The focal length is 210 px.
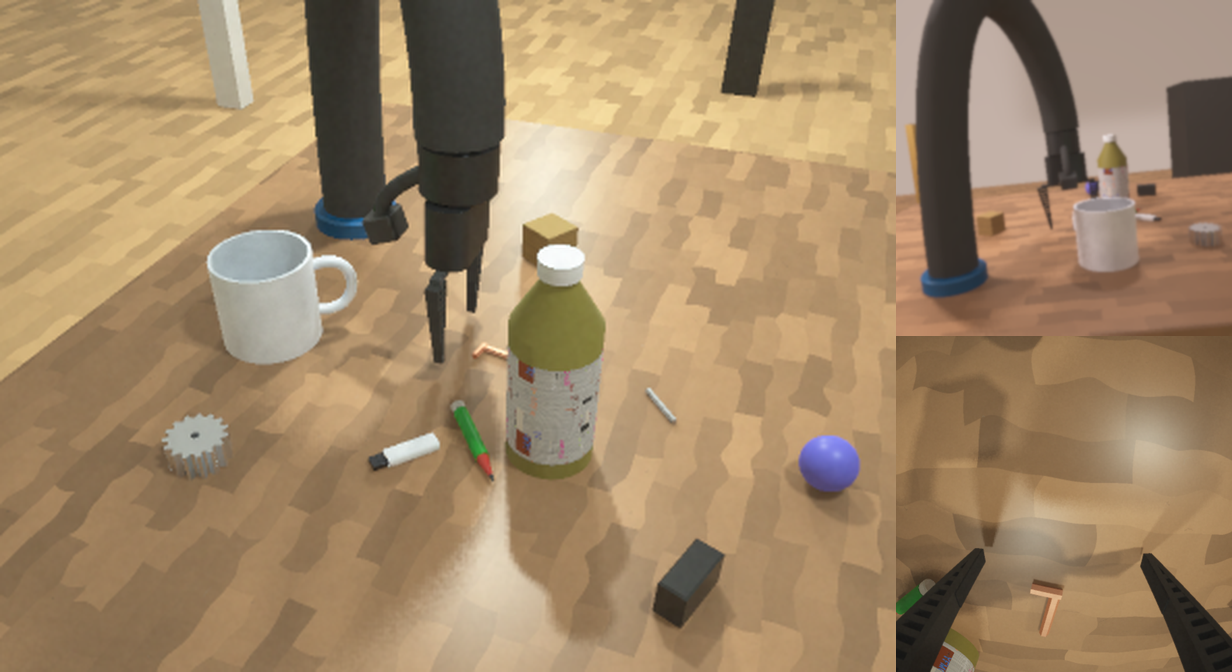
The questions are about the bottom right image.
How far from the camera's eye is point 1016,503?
100mm

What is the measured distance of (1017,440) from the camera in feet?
0.298

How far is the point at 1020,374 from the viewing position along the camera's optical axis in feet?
0.266

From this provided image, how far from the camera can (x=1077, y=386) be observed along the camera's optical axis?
0.082 meters

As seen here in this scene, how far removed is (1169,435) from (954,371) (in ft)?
0.349

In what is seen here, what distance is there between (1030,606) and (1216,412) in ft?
0.498

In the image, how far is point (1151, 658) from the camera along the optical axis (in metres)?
0.142

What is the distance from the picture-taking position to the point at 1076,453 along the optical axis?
9.2 centimetres

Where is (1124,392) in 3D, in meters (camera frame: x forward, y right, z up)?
(0.082, 0.026, 0.049)

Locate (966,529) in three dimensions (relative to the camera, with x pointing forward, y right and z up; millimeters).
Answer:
(106, -52, -14)

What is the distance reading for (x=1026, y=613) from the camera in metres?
0.124

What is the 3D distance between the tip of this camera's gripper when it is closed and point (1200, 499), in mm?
77

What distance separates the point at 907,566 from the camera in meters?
0.119

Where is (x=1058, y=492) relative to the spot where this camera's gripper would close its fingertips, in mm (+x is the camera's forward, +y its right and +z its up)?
(-3, -2, 32)

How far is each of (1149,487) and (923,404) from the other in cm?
12.1

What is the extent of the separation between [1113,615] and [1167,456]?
0.100 m

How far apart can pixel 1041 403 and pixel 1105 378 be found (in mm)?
30

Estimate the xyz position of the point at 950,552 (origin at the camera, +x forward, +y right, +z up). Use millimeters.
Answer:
(112, -66, -29)

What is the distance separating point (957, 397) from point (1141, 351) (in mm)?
88

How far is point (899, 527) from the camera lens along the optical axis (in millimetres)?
108
